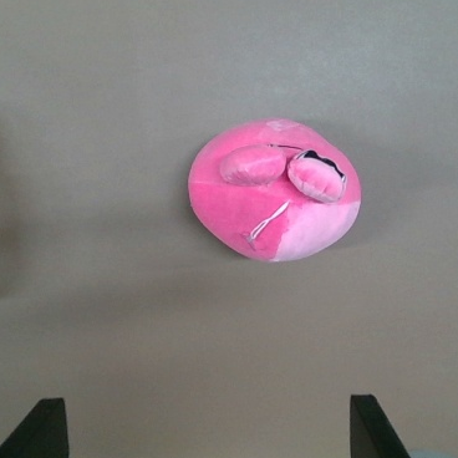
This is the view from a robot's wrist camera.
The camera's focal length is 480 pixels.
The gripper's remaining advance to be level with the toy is 30.2 cm.
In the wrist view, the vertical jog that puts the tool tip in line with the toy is 6.4 cm up.
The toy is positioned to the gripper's right.
